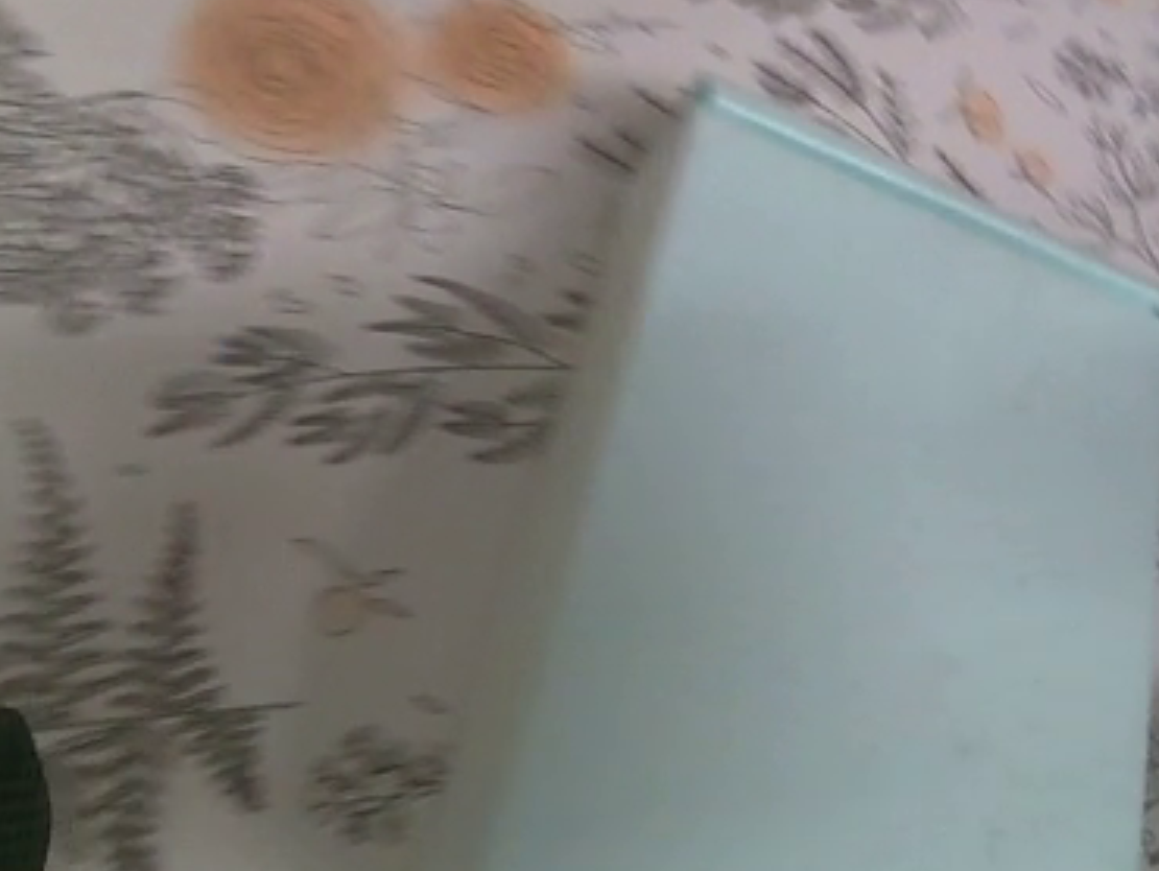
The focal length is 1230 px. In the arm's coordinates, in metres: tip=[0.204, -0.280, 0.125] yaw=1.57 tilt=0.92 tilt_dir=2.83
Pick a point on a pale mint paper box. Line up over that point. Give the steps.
Pale mint paper box: pixel (794, 800)
Spot straight below the gripper: (359, 802)
Gap right in the image ~ 0.054 m
Gap up in the image ~ -0.001 m
Image right, in the arm's axes = (cos(yaw), sin(yaw)) = (cos(1.57), sin(1.57)) = (0.001, 1.000)
Image up, in the arm's axes = (-sin(yaw), cos(yaw)) = (-1.000, 0.001)
Move = gap right * image right + gap up * image up = 0.054 * (0.001, 1.000) + (-0.001) * (-1.000, 0.001) = (0.001, 0.054) m
Goal = tip + move = (0.204, -0.280) + (0.001, 0.054) = (0.205, -0.226) m
Distance to move = sqrt(0.001**2 + 0.054**2) = 0.054 m
Lined up before the move (within 0.02 m)? 0.054 >= 0.02, so no
